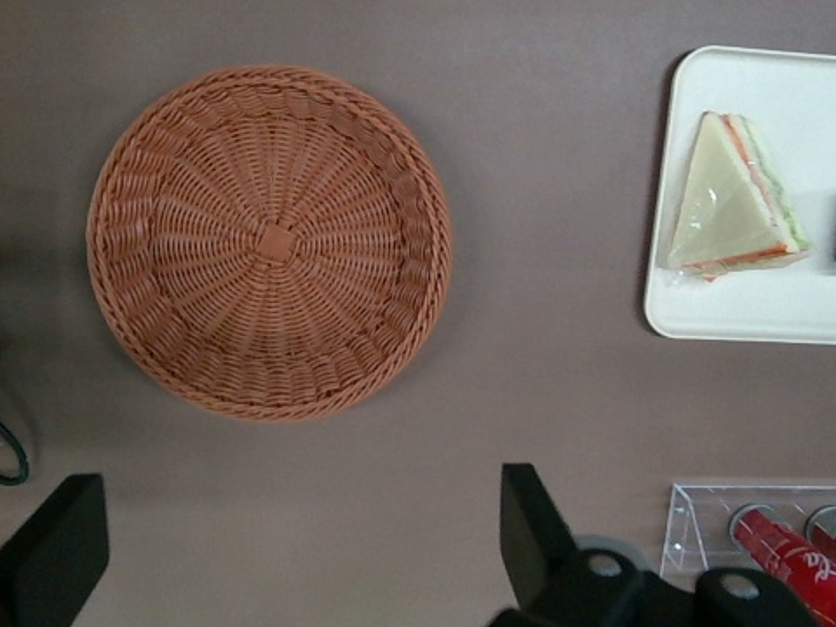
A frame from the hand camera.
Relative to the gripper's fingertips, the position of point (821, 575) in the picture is lower.
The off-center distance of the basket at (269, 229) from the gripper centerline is 9.9 centimeters left.
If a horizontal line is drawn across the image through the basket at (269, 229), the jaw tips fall below it.
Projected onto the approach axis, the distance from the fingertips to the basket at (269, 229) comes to 43.1 centimeters.
